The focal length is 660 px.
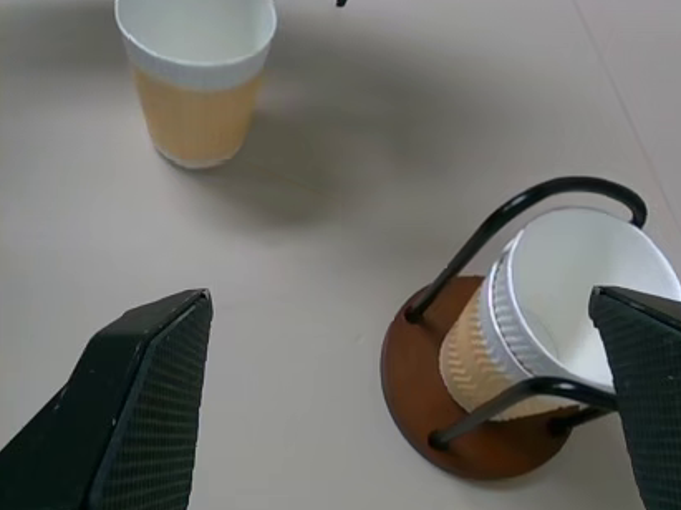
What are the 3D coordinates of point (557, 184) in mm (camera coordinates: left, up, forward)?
(-82, 27, 247)

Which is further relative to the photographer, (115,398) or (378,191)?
(378,191)

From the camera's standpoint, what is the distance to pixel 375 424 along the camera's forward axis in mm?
320

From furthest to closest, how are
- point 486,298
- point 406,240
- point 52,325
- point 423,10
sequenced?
1. point 423,10
2. point 406,240
3. point 52,325
4. point 486,298

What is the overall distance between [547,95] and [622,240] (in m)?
0.206

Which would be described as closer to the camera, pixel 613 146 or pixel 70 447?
pixel 70 447

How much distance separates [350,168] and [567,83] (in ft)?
0.575

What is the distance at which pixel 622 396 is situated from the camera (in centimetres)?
9.8

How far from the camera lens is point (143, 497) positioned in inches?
2.78

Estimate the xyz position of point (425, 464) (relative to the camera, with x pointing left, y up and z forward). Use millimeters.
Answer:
(-41, -101, 317)

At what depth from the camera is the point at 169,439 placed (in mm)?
81

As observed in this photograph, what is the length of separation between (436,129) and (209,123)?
0.148m

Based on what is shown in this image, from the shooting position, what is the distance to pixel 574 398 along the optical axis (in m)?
0.217

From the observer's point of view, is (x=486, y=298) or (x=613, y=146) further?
(x=613, y=146)

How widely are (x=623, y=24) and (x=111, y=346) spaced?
1.644 ft

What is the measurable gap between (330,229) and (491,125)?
0.133 m

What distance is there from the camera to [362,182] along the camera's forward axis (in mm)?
375

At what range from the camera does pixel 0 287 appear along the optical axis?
309 mm

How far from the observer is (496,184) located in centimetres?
39.4

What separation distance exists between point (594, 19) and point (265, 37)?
11.50 inches

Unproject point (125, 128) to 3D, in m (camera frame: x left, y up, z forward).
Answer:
(0.119, 0.070, 0.358)

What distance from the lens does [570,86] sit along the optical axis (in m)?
0.441

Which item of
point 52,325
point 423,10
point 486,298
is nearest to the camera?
point 486,298
